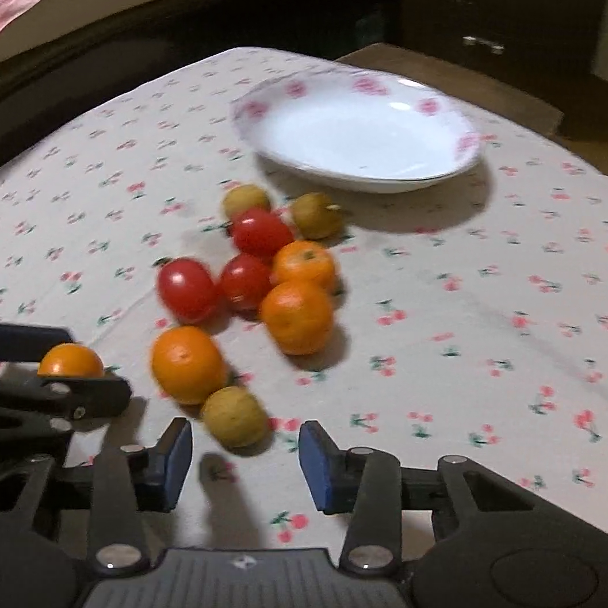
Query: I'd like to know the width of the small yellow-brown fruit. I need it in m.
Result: 0.024 meters
